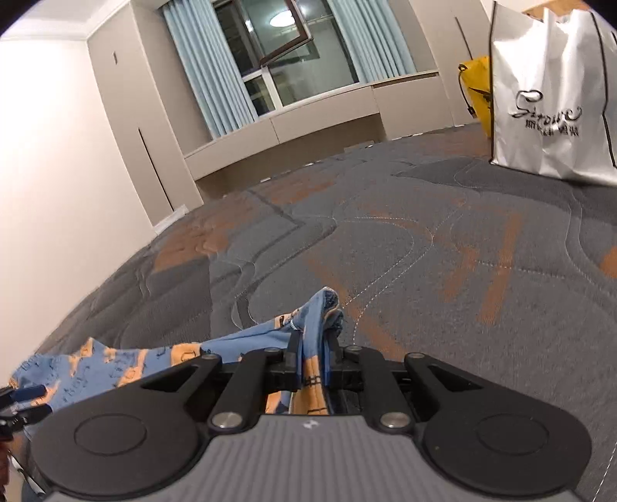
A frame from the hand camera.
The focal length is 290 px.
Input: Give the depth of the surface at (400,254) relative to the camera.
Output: Approx. 276 millimeters.
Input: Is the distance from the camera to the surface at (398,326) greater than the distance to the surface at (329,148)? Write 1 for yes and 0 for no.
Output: 0
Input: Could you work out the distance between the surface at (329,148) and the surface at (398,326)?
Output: Approx. 2101 millimeters.
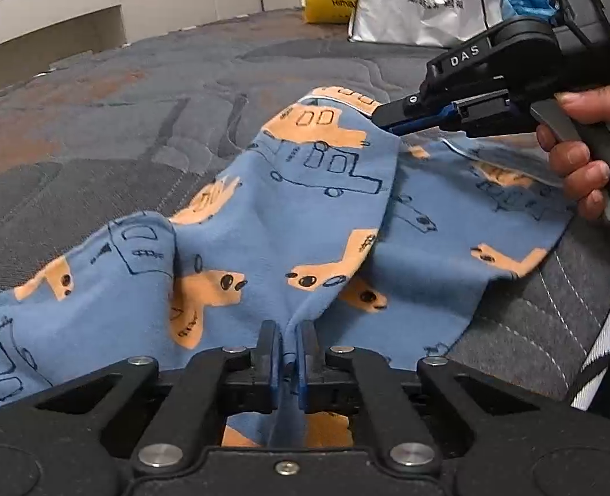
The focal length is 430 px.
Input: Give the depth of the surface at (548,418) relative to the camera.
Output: Approx. 66 millimeters.
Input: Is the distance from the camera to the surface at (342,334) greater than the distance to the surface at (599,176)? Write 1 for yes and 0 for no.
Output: 0
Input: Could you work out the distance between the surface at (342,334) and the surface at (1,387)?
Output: Approx. 155 millimeters.
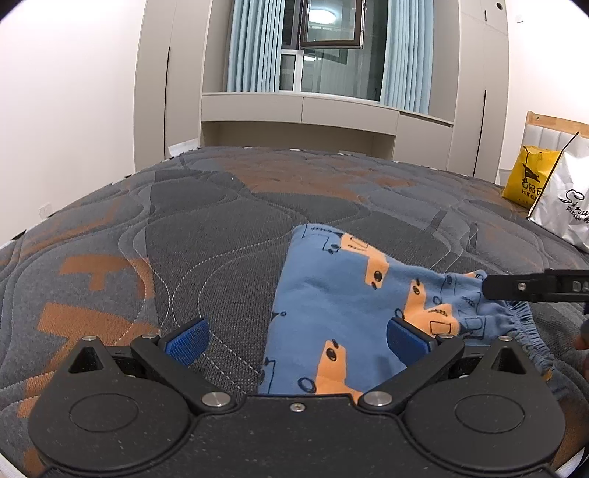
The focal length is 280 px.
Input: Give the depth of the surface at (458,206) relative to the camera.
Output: Approx. 642 millimeters.
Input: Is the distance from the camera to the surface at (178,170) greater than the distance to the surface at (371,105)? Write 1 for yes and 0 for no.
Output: 0
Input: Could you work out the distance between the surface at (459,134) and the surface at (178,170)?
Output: Approx. 1992 millimeters.
